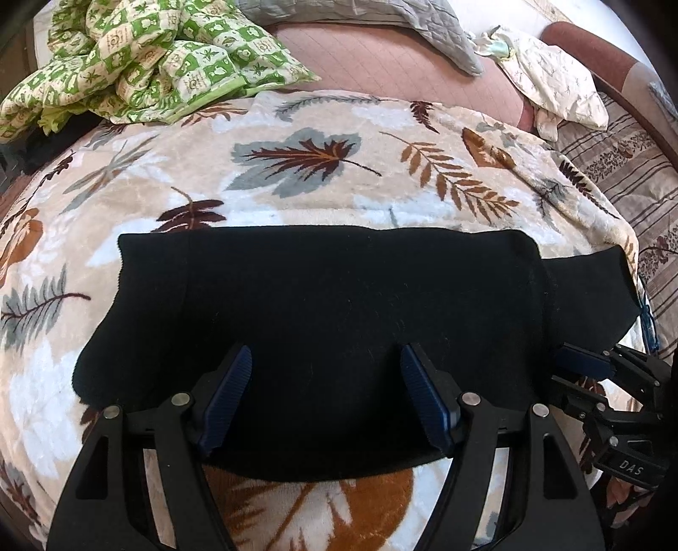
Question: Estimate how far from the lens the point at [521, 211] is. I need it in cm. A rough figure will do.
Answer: 26 cm

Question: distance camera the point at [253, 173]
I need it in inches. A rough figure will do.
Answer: 9 in

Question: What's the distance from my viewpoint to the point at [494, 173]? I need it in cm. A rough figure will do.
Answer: 30 cm

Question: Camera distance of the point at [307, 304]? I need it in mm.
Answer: 122 mm

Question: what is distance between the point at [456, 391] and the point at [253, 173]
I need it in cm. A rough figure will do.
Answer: 23 cm

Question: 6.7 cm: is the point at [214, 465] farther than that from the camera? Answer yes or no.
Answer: yes

